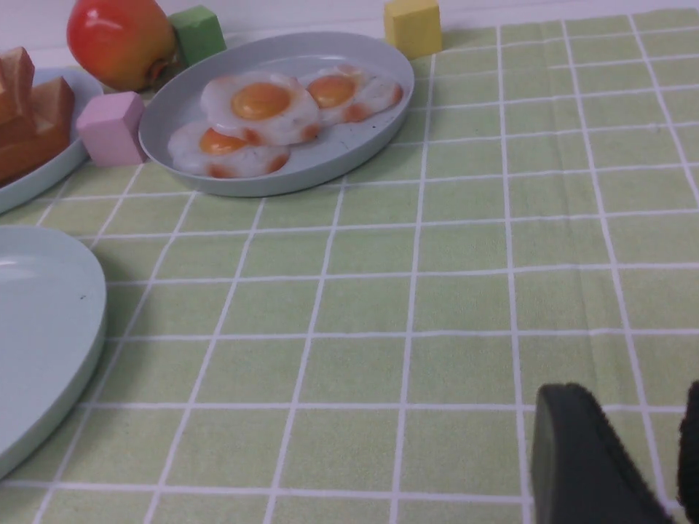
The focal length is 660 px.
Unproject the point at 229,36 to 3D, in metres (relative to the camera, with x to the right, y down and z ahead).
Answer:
(-0.104, -0.197, 0.583)

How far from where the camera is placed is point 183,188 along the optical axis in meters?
0.426

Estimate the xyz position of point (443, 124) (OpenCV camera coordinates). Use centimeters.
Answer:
(6.1, -9.0, 42.9)

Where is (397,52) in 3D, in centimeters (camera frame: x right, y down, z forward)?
(3.4, -14.8, 46.8)

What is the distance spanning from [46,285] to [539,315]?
0.265 metres

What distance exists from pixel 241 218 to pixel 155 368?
111 mm

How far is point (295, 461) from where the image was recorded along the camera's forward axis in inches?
10.50

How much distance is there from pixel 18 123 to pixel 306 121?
6.98 inches

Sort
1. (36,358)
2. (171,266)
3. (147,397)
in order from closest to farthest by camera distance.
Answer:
(147,397)
(36,358)
(171,266)

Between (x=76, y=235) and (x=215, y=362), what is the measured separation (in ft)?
0.499

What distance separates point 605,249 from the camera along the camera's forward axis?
1.056 ft

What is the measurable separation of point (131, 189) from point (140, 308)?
0.115 m

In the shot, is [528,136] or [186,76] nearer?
[528,136]

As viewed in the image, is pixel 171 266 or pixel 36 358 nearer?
pixel 36 358

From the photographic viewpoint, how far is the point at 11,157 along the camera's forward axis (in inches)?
16.87

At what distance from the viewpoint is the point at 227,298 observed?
1.128ft

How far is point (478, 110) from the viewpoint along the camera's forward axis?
0.433 m

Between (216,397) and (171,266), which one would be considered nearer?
(216,397)

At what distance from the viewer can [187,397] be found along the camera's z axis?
11.83 inches

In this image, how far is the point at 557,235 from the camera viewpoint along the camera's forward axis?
1.099ft

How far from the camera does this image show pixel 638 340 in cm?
28.0

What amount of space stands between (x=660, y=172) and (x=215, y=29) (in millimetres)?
351

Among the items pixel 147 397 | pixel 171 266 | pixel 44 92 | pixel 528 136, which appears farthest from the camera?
pixel 44 92
